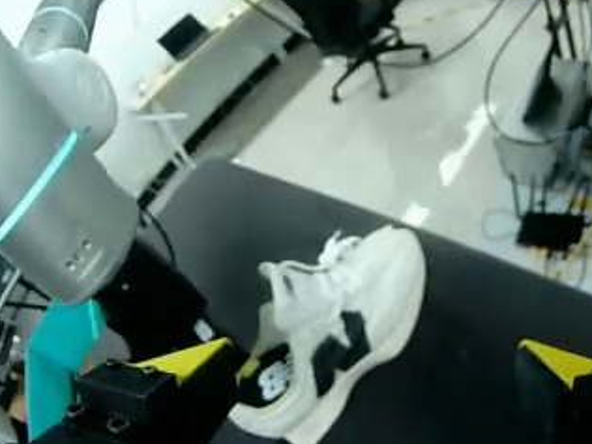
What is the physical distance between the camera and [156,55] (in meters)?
2.881

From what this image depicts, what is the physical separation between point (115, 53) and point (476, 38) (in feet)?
8.627

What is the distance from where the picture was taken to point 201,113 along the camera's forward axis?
10.964ft

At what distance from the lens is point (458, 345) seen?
0.371 metres

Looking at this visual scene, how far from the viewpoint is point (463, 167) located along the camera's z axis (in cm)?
148.8

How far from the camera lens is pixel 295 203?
2.258 ft

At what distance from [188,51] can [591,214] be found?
8.814ft

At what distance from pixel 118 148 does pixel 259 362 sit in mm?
3017

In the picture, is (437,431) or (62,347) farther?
(62,347)

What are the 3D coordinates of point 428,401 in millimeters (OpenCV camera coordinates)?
(125, 185, 355)

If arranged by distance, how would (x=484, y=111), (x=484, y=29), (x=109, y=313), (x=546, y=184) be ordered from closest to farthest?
(x=109, y=313) < (x=546, y=184) < (x=484, y=111) < (x=484, y=29)

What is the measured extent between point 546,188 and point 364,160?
98.5 centimetres

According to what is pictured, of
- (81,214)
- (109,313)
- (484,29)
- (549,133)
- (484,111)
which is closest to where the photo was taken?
(81,214)

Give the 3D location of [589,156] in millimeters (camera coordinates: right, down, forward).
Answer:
(874, -191, 942)

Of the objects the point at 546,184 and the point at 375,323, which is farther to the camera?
the point at 546,184

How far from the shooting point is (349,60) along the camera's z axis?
98.86 inches

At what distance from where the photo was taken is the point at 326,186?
1.949 meters

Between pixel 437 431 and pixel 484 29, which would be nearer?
pixel 437 431

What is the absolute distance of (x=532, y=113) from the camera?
3.170 ft

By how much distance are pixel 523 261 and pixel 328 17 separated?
1.599m

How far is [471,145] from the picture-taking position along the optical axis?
1.531 m

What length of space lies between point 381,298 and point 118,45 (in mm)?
3092

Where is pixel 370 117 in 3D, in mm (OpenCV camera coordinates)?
(399, -579, 2102)
